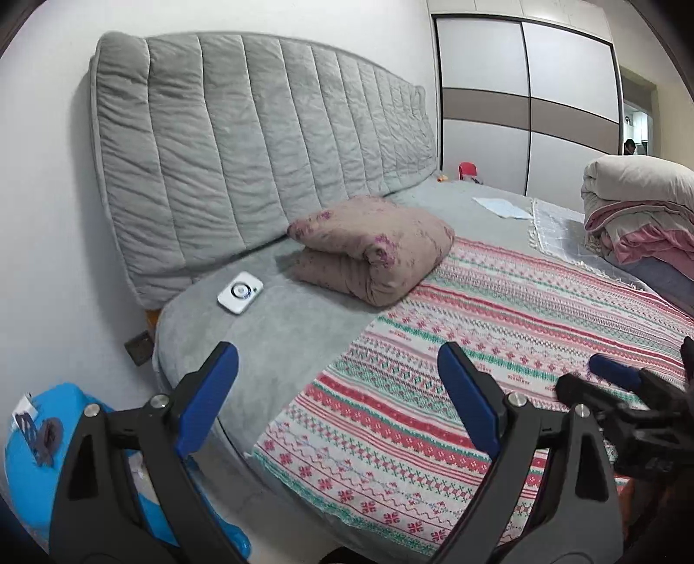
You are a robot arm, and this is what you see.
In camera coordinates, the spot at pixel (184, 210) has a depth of 41 cm.
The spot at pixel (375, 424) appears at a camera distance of 27 cm.
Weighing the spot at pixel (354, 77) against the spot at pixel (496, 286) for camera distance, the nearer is the spot at pixel (496, 286).
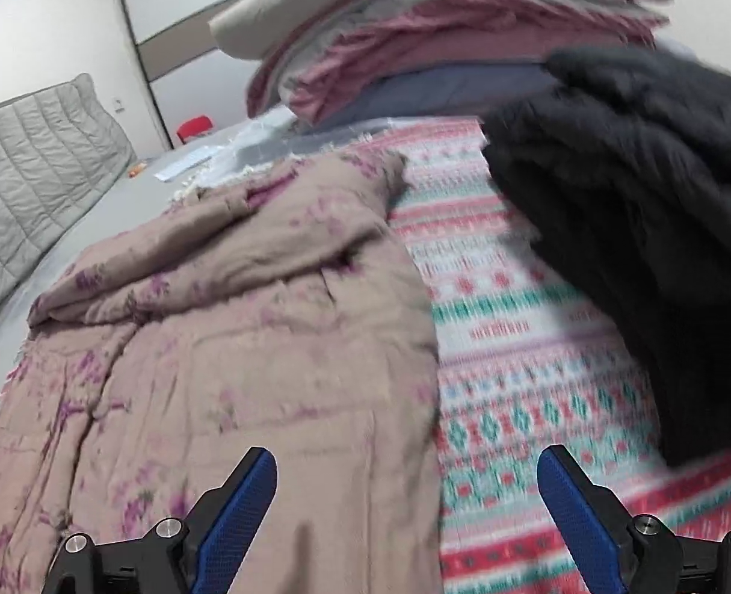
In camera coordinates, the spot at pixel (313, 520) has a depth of 14 cm.
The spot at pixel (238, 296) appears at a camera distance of 28 cm.
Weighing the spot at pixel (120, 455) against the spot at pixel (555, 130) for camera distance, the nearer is the spot at pixel (555, 130).
